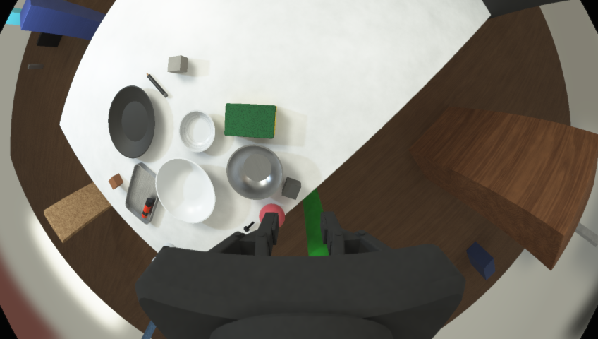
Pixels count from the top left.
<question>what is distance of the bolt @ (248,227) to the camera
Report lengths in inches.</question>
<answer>18.0</answer>
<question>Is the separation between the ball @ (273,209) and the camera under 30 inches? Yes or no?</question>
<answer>Yes</answer>
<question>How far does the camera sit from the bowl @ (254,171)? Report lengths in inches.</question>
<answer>16.7</answer>
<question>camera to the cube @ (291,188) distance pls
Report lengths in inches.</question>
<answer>16.1</answer>
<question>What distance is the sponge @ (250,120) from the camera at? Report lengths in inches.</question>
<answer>14.4</answer>
